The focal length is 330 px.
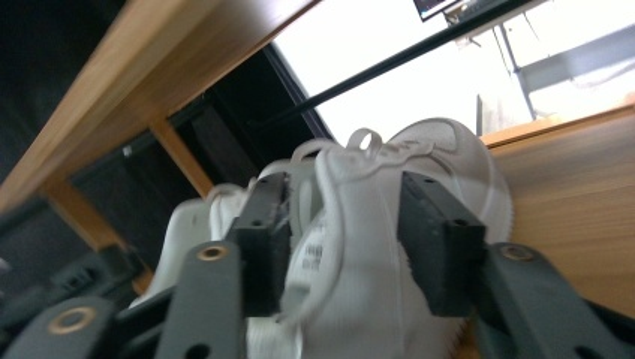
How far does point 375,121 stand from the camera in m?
1.893

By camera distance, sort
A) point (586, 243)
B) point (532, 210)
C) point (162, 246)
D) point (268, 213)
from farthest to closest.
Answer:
1. point (162, 246)
2. point (532, 210)
3. point (586, 243)
4. point (268, 213)

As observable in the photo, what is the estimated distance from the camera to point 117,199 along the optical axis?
1.196m

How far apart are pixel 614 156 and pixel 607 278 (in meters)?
0.094

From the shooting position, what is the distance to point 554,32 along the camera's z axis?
4.943ft

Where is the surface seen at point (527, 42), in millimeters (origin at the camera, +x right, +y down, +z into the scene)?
(989, -640, 1513)

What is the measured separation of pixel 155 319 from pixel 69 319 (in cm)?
1.5

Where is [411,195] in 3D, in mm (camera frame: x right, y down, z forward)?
(27, 5, 94)

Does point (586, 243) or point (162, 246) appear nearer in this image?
point (586, 243)

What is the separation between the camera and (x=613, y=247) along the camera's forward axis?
0.159 m

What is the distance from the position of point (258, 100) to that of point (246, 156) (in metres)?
0.302

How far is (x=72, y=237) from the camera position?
106.3cm

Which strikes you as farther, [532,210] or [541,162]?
[541,162]

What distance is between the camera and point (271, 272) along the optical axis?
0.254ft

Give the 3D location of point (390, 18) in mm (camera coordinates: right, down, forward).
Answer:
(370, -811, 1636)

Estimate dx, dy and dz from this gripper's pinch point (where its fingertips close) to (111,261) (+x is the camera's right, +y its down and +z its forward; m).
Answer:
(-0.133, 0.043, 0.083)

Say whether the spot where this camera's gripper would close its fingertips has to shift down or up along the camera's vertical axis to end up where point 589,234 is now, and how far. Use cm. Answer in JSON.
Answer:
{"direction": "down", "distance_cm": 2.3}

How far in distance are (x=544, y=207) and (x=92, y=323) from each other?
0.230 meters

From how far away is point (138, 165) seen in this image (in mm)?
1264

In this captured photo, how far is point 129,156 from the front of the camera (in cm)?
124.6

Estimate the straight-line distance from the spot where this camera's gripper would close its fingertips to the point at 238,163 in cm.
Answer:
165.2

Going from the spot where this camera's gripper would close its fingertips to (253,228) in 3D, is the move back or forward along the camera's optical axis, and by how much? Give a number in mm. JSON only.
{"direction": "back", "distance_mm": 36}

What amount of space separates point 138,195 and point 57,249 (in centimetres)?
30.5

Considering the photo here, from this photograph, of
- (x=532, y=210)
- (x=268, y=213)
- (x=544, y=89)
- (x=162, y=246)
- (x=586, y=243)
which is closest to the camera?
(x=268, y=213)

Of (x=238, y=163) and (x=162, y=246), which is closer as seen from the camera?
(x=162, y=246)

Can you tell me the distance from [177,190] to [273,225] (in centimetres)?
140.3

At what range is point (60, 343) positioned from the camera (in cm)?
5.0
